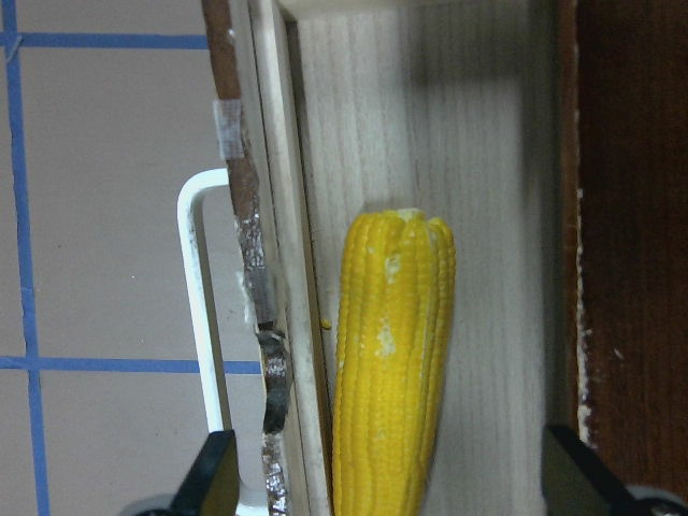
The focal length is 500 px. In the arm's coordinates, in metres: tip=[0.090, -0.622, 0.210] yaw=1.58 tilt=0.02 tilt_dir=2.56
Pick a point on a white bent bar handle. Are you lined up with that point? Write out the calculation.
White bent bar handle: pixel (189, 203)
Spot straight below the gripper: (374, 380)
Gap right in the image ≈ -0.080 m
Gap up in the image ≈ 0.078 m
Image right, in the arm's axes = (cos(yaw), sin(yaw)) = (cos(1.58), sin(1.58)) = (-0.009, 1.000)
Image up, in the arm's axes = (-sin(yaw), cos(yaw)) = (-1.000, -0.009)
Move = gap right × image right + gap up × image up = -0.080 × (-0.009, 1.000) + 0.078 × (-1.000, -0.009) = (-0.077, -0.081) m
Goal = tip + move = (0.090, -0.622) + (-0.077, -0.081) = (0.013, -0.703) m
Length of the move = √((-0.077)² + (-0.081)²) = 0.112 m
Lined up (within 0.02 m)? 0.112 ≥ 0.02, so no
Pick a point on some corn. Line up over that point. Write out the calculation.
Corn: pixel (398, 266)
Spot straight below the gripper: (374, 380)
Gap right in the image ≈ 0.010 m
Gap up in the image ≈ 0.050 m
Image right, in the arm's axes = (cos(yaw), sin(yaw)) = (cos(1.58), sin(1.58)) = (-0.009, 1.000)
Image up, in the arm's axes = (-sin(yaw), cos(yaw)) = (-1.000, -0.009)
Move = gap right × image right + gap up × image up = 0.010 × (-0.009, 1.000) + 0.050 × (-1.000, -0.009) = (-0.050, 0.010) m
Goal = tip + move = (0.090, -0.622) + (-0.050, 0.010) = (0.040, -0.612) m
Length of the move = √((-0.050)² + 0.010²) = 0.051 m
Lined up to begin with (within 0.02 m)? 0.051 ≥ 0.02, so no
